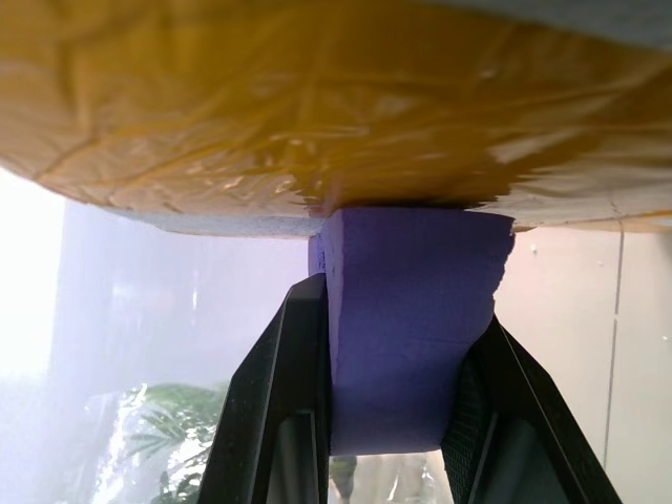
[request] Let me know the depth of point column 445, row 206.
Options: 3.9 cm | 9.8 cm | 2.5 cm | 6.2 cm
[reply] 6.2 cm
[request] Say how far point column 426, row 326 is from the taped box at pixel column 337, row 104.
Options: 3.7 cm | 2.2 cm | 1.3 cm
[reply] 3.7 cm
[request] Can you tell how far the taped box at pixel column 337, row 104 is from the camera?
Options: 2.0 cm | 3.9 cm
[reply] 3.9 cm
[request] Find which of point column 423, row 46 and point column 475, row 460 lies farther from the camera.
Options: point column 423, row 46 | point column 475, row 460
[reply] point column 475, row 460
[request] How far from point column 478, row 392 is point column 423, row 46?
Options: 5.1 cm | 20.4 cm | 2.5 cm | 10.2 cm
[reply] 5.1 cm
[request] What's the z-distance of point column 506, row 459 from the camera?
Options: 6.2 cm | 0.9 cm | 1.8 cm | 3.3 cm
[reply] 6.2 cm
